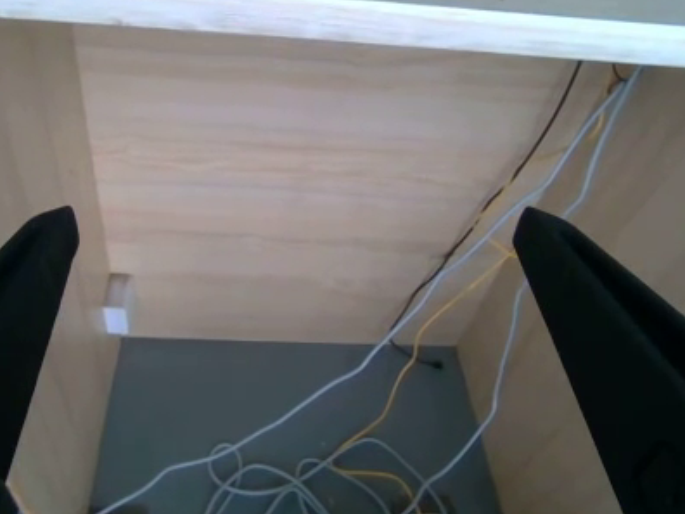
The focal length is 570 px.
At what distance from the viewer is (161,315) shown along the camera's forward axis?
3.543 ft

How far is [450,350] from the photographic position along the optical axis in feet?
4.051

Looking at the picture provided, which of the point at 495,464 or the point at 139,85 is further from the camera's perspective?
the point at 495,464

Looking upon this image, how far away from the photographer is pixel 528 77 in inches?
31.55

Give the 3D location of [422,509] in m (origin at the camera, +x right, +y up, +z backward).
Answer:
(0.135, -0.438, -1.038)

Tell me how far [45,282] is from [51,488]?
739mm

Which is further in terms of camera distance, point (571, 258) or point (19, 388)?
point (571, 258)

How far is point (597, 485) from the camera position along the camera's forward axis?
2.805 ft

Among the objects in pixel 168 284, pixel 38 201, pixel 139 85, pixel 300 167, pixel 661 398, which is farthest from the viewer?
pixel 168 284

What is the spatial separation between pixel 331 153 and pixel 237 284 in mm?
326

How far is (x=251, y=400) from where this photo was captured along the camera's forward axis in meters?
1.090

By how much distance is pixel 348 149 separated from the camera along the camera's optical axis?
0.848 meters

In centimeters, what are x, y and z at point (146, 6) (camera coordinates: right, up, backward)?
(-7.9, 10.1, -22.4)

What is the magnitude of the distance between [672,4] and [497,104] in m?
0.534

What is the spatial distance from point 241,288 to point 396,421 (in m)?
0.386

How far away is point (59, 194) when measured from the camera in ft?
2.101

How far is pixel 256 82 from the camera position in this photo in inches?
29.28

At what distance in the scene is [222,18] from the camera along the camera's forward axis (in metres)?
0.232

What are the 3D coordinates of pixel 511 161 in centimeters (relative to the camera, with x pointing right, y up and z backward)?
(24.6, 14.0, -90.3)

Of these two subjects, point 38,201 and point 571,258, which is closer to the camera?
point 571,258

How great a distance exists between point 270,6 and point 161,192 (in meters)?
0.671

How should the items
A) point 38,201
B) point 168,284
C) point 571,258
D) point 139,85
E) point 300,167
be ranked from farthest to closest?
1. point 168,284
2. point 300,167
3. point 139,85
4. point 38,201
5. point 571,258

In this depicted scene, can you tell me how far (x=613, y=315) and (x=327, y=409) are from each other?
3.428 ft
